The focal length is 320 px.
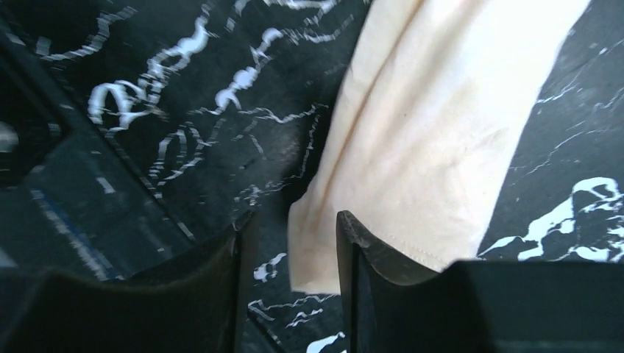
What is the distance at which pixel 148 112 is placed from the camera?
186mm

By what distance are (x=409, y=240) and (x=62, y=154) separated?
0.725ft

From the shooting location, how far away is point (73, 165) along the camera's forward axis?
20.4 centimetres

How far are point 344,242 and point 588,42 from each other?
150mm

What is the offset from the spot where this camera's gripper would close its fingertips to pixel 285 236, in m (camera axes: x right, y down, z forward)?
(-0.008, 0.017, 0.045)

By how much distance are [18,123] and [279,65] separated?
17.0 centimetres

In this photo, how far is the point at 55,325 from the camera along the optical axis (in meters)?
0.037

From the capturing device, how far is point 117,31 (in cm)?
17.7

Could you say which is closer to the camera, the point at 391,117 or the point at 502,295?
the point at 502,295

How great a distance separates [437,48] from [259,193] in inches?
4.76

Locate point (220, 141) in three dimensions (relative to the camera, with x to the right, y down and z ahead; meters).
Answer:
(-0.053, -0.022, 0.185)

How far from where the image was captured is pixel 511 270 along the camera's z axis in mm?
34

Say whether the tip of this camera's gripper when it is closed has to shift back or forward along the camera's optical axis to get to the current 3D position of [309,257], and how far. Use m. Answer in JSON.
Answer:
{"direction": "forward", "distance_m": 0.031}

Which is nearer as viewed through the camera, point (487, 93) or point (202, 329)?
point (202, 329)

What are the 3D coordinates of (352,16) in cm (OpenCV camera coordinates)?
(2.0, -8.2, 16.0)

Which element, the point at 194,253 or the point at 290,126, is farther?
the point at 290,126

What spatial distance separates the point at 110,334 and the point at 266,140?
0.464 ft

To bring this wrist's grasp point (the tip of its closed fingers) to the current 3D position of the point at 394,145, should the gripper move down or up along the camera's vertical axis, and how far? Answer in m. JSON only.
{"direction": "up", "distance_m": 0.035}

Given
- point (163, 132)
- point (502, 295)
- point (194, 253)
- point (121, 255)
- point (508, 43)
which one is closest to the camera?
point (502, 295)

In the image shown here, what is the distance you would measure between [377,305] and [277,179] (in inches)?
4.93

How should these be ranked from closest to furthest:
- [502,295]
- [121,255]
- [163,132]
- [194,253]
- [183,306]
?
[502,295] → [183,306] → [194,253] → [163,132] → [121,255]

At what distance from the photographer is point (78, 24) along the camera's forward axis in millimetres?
178

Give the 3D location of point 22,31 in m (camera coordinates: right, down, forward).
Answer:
(-0.169, -0.086, 0.184)

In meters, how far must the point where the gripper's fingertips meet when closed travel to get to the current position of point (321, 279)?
0.054

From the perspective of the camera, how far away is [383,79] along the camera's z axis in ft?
0.510

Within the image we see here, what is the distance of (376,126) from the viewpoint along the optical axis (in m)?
0.160

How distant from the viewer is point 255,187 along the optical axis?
189 millimetres
